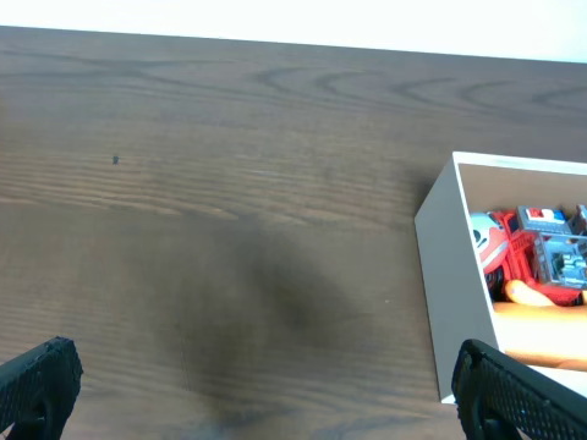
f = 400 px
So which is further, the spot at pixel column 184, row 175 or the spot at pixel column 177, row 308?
spot at pixel column 184, row 175
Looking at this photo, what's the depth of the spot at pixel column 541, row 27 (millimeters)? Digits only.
605
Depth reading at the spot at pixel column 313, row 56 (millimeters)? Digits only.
601
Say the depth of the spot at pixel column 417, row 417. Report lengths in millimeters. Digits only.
323
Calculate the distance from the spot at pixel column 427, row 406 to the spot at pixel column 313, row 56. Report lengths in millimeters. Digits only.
487
